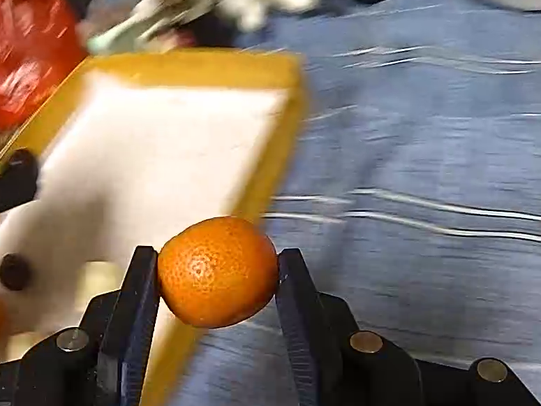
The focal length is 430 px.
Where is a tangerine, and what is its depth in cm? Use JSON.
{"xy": [217, 270], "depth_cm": 11.2}
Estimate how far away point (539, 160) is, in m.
0.201
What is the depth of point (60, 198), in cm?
34.0
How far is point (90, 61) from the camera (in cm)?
40.3
